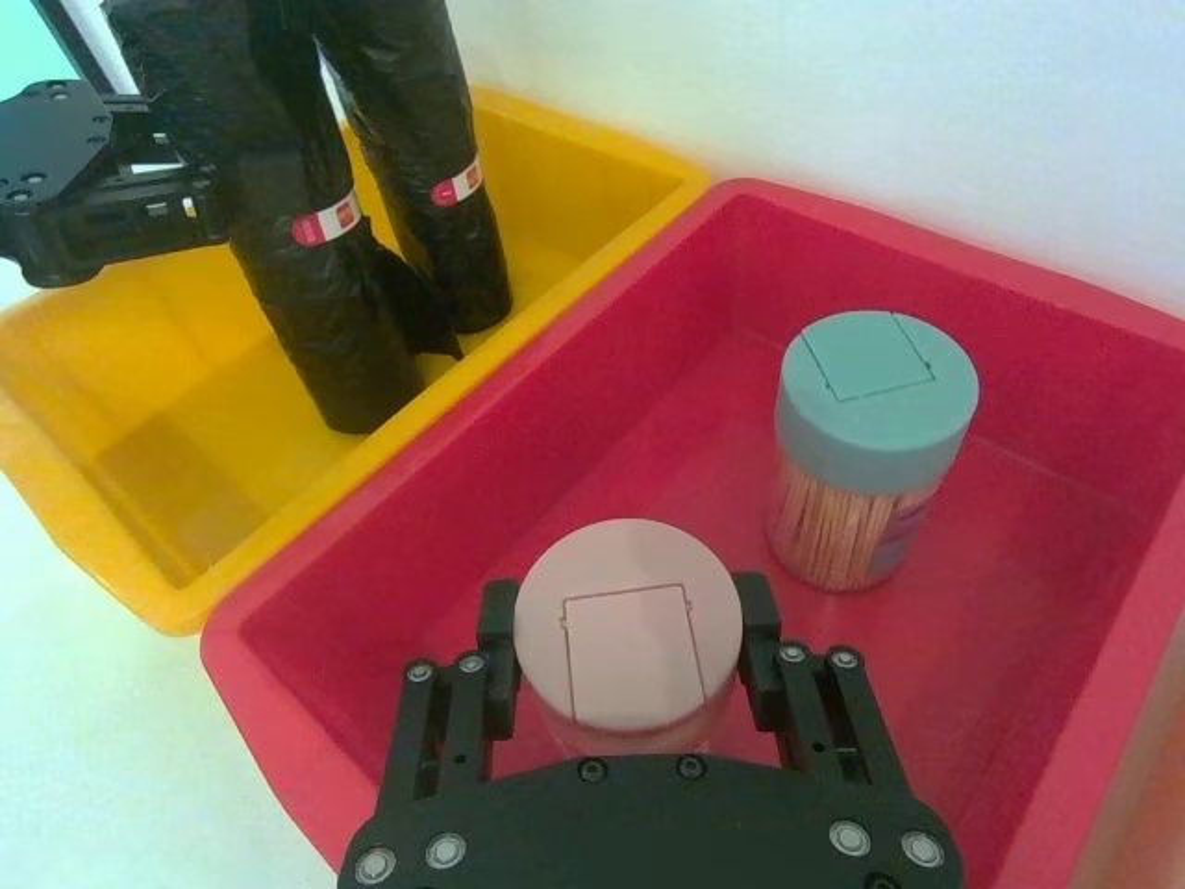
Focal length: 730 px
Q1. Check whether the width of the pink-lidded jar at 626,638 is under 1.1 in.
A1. nope

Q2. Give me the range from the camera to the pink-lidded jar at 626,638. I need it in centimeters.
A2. 14.8 cm, roughly.

